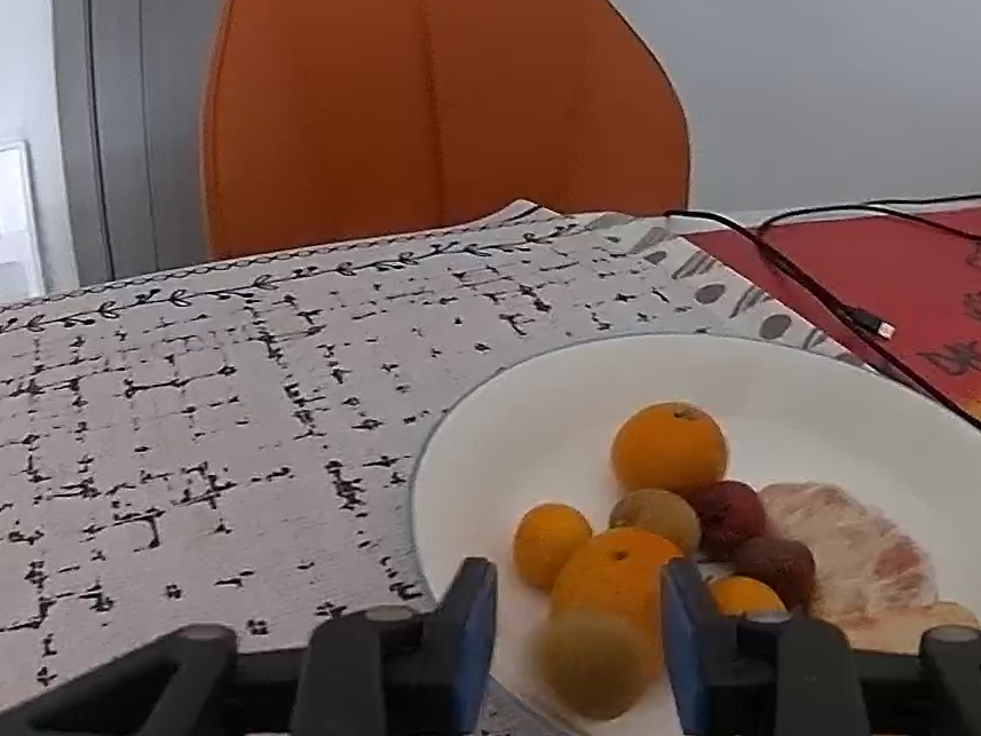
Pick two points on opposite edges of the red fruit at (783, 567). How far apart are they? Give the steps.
True size ≈ 2.5 cm
Edge pixels: (746, 541), (815, 589)
Size in pixels = √((815 - 746)² + (589 - 541)²) = 84 px
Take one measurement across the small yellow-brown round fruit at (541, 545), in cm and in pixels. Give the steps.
True size ≈ 2.4 cm
Edge pixels: (518, 574), (571, 508)
Size in pixels = √((571 - 518)² + (574 - 508)²) = 85 px
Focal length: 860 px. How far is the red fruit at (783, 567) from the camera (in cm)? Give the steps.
Depth = focal length × true size / size in pixels = 860 × 2.5 / 84 = 25.6 cm
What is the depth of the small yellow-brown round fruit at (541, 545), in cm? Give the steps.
Depth = focal length × true size / size in pixels = 860 × 2.4 / 85 = 24.3 cm
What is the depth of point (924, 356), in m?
0.436
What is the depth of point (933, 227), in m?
0.637
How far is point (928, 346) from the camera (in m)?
0.448
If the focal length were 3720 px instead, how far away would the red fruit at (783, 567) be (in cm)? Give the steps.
Depth = focal length × true size / size in pixels = 3720 × 2.5 / 84 = 110.7 cm
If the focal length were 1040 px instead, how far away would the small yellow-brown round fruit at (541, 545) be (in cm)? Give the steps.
Depth = focal length × true size / size in pixels = 1040 × 2.4 / 85 = 29.4 cm
